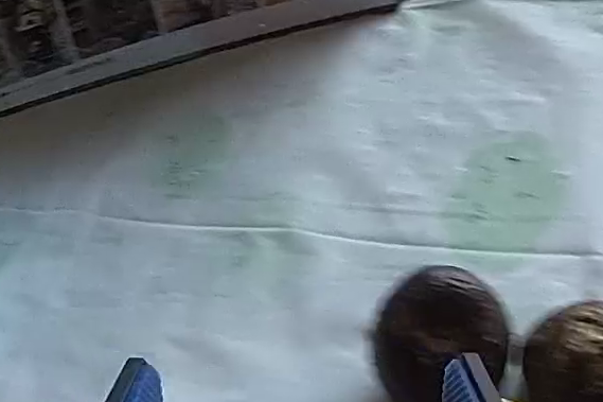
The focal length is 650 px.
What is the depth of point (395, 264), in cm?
22.4
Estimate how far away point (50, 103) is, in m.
0.420
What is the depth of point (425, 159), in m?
0.262
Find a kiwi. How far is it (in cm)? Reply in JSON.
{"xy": [441, 315], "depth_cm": 17.1}
